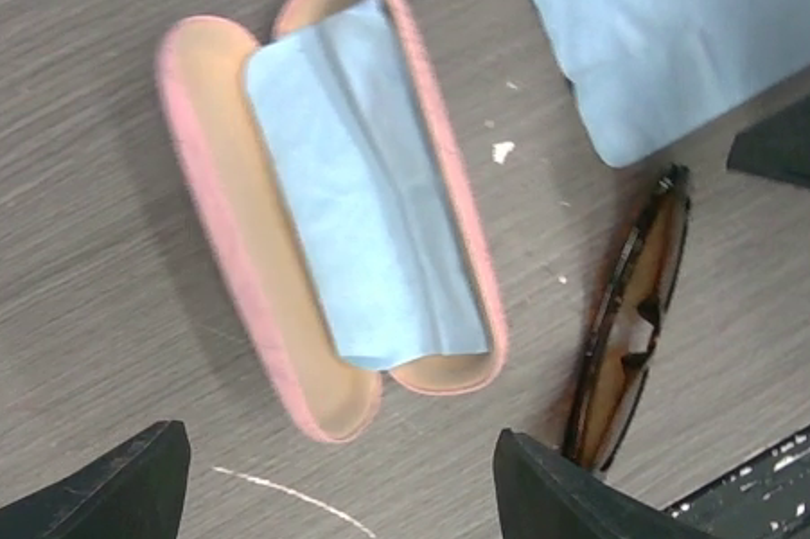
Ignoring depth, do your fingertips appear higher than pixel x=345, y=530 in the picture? Yes.
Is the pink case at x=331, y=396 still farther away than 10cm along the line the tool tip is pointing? No.
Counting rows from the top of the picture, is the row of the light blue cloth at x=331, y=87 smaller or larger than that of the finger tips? Smaller.
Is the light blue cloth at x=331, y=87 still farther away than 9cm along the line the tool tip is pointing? Yes.
